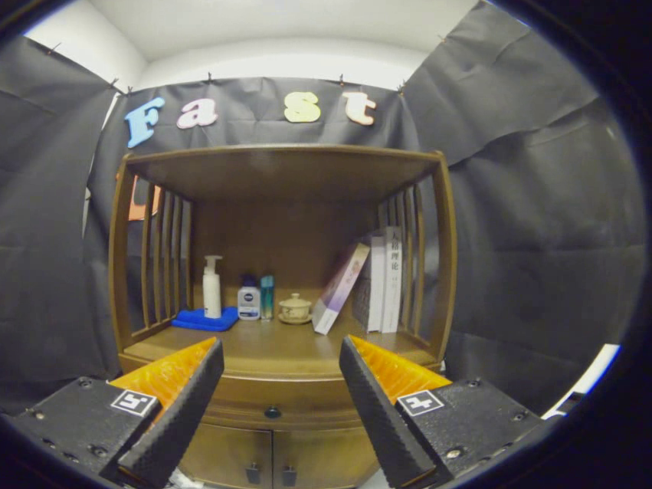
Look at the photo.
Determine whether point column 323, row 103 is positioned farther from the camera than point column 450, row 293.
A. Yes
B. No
A.

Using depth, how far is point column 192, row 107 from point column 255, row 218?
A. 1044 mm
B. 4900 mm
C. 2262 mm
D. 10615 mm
A.

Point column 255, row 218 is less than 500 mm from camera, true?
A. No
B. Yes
A.

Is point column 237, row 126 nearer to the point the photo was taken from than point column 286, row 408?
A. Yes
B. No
B.

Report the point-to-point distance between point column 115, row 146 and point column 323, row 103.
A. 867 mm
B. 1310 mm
B.

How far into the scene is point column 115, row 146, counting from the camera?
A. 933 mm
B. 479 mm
A.

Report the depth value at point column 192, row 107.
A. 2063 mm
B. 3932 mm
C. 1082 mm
C.

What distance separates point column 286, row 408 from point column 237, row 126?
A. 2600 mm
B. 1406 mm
B.

